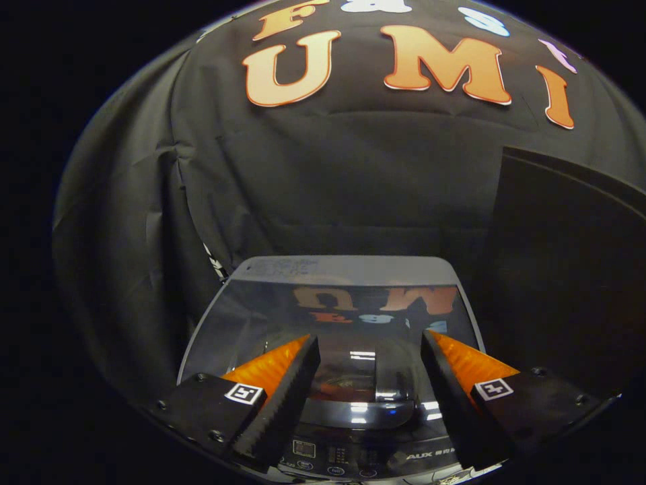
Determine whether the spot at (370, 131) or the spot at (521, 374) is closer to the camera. the spot at (521, 374)
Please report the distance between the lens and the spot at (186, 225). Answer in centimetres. 68.9 cm
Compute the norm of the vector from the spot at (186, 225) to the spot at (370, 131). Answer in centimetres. 68.6 cm
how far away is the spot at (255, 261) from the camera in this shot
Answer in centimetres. 37.0 cm
